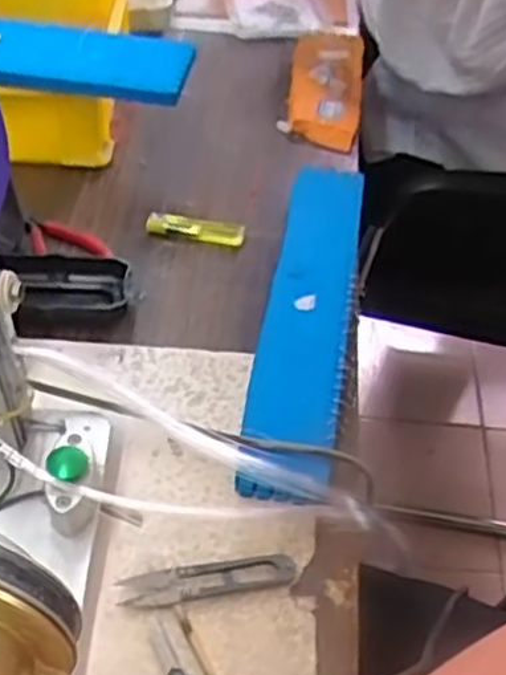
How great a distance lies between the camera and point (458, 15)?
798 mm

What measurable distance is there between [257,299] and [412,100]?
39.4 centimetres

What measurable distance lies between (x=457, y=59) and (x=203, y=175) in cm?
26.1

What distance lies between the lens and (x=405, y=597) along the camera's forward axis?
0.602 metres

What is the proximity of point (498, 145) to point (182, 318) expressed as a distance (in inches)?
19.49

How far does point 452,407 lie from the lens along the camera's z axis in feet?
4.907

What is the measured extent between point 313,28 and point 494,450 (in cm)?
82.3

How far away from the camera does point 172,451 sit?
53.5 centimetres

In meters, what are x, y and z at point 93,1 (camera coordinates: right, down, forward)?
(-0.146, -0.297, 0.838)

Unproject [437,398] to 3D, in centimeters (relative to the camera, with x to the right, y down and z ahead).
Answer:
(33.7, 11.6, 150.1)

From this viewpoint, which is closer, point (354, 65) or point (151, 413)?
point (151, 413)

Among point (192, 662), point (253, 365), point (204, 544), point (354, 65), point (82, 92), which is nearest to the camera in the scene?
point (192, 662)

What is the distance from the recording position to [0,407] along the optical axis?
46.9cm

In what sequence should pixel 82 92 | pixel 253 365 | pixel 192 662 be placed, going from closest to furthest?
pixel 192 662 → pixel 253 365 → pixel 82 92

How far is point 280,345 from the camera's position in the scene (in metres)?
0.608

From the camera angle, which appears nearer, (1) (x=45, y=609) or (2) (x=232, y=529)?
(1) (x=45, y=609)

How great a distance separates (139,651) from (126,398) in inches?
6.42

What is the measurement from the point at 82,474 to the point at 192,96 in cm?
46.2

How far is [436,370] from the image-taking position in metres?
1.535

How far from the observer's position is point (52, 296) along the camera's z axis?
0.631 m

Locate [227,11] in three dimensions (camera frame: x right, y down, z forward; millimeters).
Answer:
(-25, -317, 916)

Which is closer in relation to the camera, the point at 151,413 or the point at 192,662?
the point at 192,662

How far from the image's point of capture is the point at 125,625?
17.32 inches
